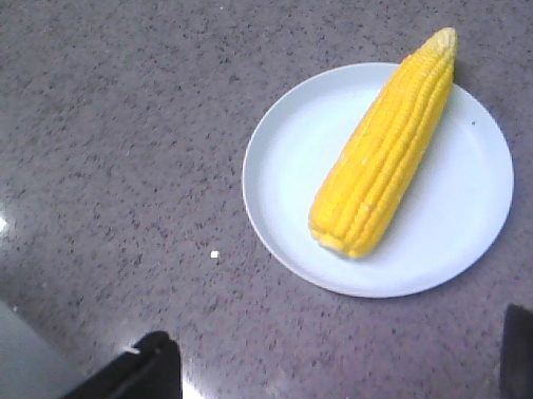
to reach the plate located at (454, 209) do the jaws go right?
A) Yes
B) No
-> A) Yes
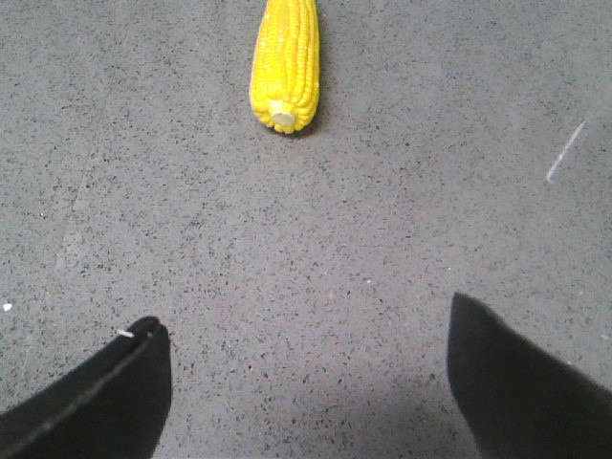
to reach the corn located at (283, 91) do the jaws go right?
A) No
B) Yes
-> A) No
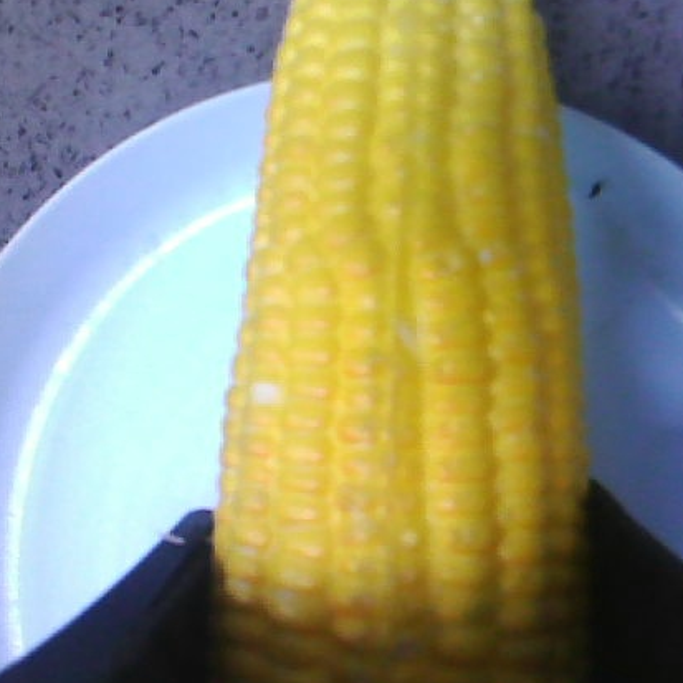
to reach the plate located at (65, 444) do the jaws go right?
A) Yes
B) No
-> B) No
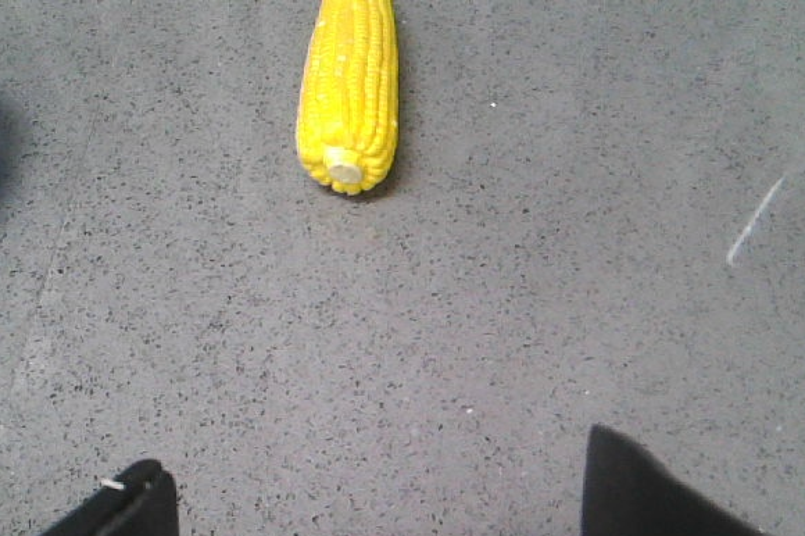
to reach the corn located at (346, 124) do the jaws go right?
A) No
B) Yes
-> A) No
